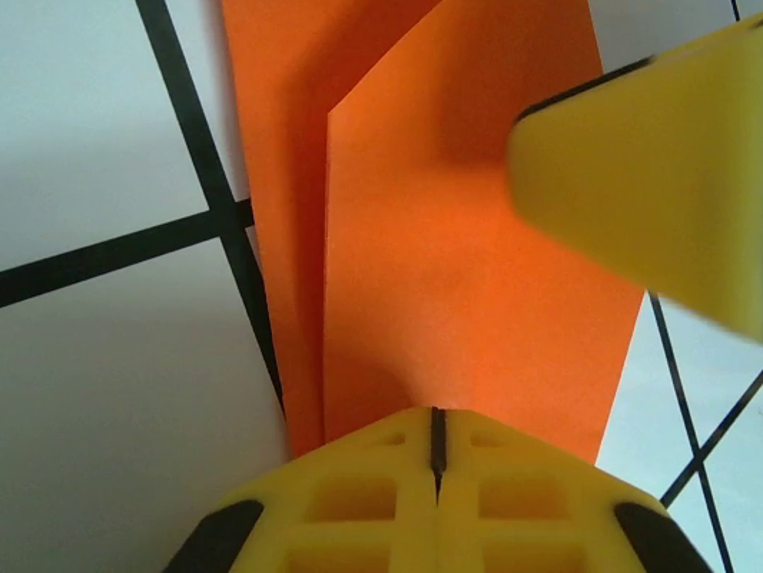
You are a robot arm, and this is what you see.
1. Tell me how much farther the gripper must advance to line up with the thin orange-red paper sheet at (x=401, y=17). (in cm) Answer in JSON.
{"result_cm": 4.1}
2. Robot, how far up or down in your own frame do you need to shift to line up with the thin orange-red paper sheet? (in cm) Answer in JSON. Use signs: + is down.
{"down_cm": -6.2}
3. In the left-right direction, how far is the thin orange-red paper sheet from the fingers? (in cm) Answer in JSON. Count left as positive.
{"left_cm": 0.7}
